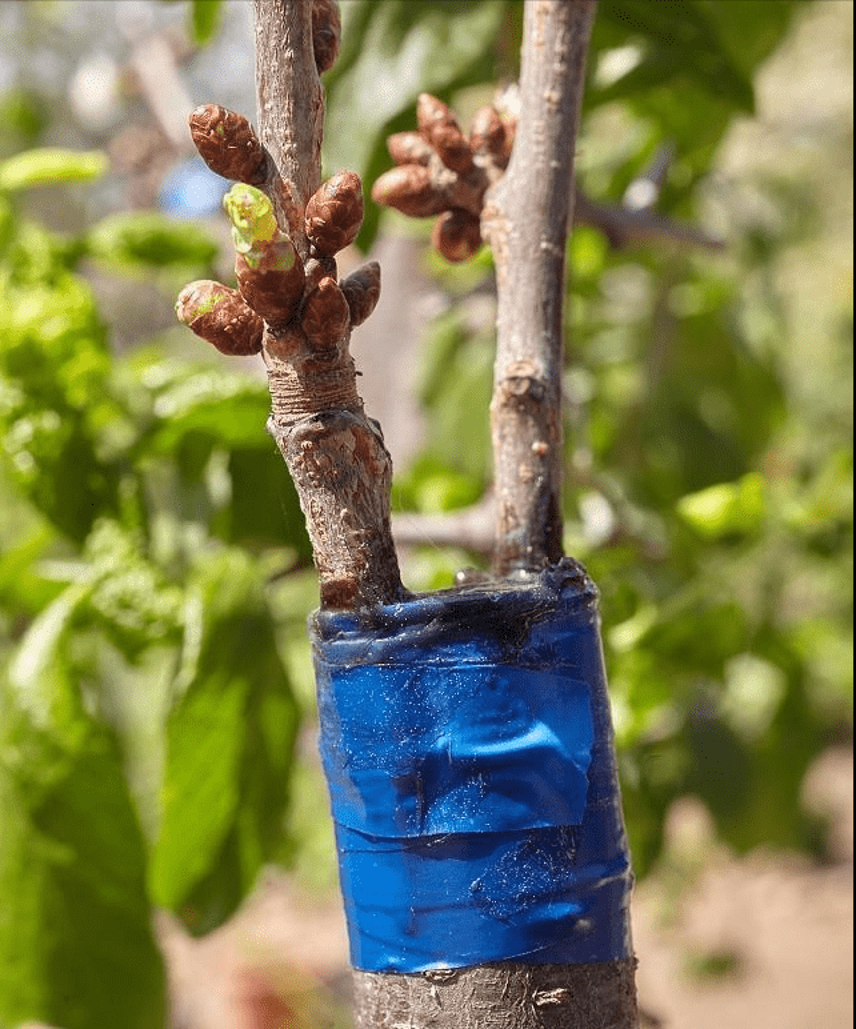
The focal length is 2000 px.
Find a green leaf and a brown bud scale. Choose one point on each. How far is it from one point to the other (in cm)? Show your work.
Green leaf: pixel (224, 748), depth: about 32.6 cm
Brown bud scale: pixel (220, 317), depth: about 22.1 cm
Difference across the image: about 6.1 cm
Depth difference = 32.6 - 22.1 = 10.5 cm
Distance = sqrt(difference across the image^2 + depth difference^2) = sqrt(6.1^2 + 10.5^2) = 12.1 cm
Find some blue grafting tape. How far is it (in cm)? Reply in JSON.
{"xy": [476, 777], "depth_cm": 22.1}
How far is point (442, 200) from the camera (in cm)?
27.5
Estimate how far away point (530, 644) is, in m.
0.223
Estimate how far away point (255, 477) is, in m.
0.359
